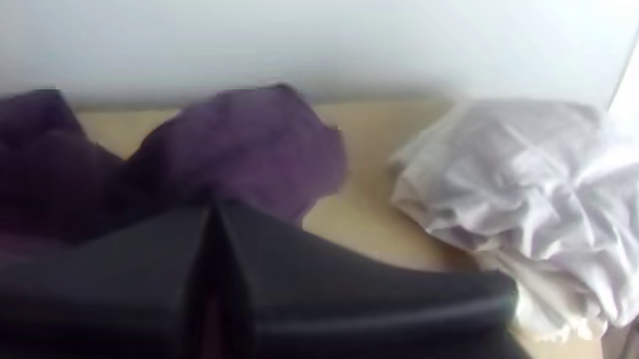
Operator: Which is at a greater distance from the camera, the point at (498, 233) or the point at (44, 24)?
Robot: Looks like the point at (44, 24).
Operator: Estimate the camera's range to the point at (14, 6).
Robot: It's roughly 56.8 cm from the lens.
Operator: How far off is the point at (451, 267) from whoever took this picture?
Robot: Approximately 45.3 cm.
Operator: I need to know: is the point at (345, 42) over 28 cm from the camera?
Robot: Yep
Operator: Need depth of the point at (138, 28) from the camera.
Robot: Roughly 62.3 cm.
